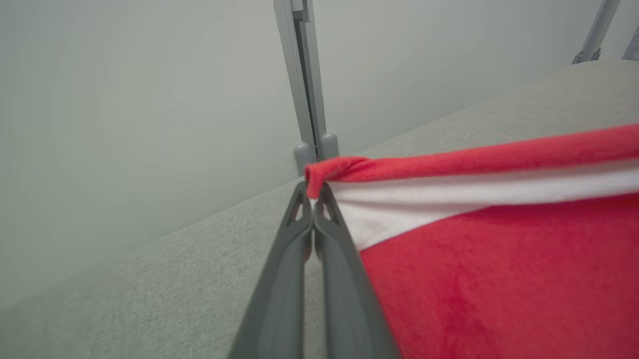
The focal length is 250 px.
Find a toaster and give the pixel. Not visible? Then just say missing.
missing
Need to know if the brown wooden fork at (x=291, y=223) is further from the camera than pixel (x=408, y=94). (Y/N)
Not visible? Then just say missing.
missing
What is the depth value of pixel (x=160, y=264)?
20.9 centimetres
Where in the image do you see an upright grey metal post, and how far from the camera (in centimetres)? Not visible? Then just say missing.
(x=304, y=75), 47.2 centimetres
